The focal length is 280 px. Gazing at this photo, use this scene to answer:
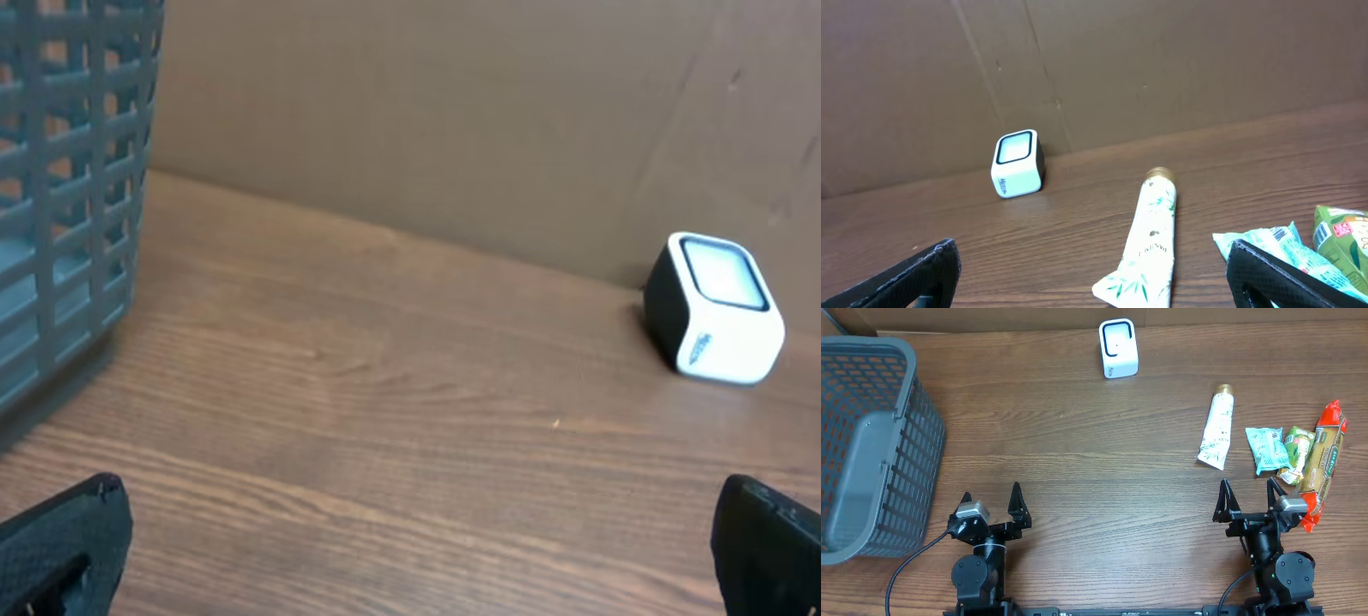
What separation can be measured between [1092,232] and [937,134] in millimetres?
521

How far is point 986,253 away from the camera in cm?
40.5

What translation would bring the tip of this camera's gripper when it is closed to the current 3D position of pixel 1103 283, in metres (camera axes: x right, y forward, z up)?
(0.011, 0.171, -0.091)

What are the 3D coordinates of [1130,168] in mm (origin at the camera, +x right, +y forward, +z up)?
(72, 525, -29)

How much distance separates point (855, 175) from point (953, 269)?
36.62 inches

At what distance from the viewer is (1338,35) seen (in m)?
0.509

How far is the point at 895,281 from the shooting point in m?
0.066

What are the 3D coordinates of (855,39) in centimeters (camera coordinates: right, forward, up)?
(-52.5, 61.0, 25.1)

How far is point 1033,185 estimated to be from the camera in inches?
20.66

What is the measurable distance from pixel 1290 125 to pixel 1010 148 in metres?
0.540

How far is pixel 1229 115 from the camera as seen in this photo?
594 mm

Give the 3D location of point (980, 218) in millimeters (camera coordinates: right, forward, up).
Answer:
(-199, 496, -118)

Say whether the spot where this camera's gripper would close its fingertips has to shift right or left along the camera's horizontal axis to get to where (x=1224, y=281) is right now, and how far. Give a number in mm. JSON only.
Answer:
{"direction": "right", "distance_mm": 132}

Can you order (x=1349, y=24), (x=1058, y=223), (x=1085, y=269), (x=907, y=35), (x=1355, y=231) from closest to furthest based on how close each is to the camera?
(x=1355, y=231), (x=1085, y=269), (x=1058, y=223), (x=1349, y=24), (x=907, y=35)

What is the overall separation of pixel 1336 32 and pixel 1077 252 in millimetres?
606

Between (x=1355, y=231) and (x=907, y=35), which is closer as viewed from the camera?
(x=1355, y=231)

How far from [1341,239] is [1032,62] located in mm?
560

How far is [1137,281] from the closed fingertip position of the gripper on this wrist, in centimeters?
19.4

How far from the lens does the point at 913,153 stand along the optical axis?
72.5 cm

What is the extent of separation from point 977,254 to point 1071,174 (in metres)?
0.228

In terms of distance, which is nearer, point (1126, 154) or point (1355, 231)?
point (1355, 231)

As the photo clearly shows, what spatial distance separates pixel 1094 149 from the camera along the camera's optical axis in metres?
0.648

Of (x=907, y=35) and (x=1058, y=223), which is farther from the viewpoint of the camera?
(x=907, y=35)

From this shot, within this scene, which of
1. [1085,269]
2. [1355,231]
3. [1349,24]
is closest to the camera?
[1355,231]

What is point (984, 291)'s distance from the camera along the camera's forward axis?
0.338 meters

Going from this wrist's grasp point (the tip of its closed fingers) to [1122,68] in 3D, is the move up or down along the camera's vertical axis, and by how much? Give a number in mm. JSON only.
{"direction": "up", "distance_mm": 211}

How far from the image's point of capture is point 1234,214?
13.77 inches
